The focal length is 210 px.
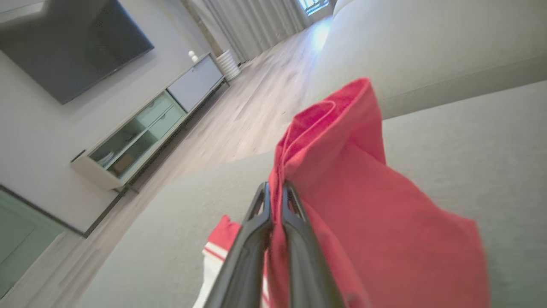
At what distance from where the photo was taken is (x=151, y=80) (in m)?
2.421

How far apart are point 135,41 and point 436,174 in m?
3.005

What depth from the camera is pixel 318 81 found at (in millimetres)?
596

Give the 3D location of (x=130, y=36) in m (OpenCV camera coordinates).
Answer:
(-1.555, -1.464, 2.217)

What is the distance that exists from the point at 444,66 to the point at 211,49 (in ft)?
11.381

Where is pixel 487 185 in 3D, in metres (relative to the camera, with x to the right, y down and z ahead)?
(0.184, 0.013, 0.174)

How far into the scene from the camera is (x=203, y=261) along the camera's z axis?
28.9 cm

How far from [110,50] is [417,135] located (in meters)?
2.791

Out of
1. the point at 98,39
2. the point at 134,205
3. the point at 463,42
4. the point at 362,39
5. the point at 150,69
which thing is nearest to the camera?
the point at 463,42

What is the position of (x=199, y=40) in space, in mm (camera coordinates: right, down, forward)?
(-1109, -1949, 3105)

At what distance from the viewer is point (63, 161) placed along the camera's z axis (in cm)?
170.1

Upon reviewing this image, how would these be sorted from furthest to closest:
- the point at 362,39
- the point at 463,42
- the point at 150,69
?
the point at 150,69, the point at 362,39, the point at 463,42

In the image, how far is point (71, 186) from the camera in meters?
1.723

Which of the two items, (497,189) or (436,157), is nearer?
(497,189)

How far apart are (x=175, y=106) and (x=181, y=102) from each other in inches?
3.72

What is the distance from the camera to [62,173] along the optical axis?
1.688 meters

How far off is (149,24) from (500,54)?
3.285 meters

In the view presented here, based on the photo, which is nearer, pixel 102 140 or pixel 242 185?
pixel 242 185

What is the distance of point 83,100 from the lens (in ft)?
6.117

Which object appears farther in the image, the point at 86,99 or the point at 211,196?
the point at 86,99

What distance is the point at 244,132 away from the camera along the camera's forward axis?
1555 millimetres

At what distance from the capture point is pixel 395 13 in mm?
614

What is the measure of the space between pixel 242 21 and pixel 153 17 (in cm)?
138.9
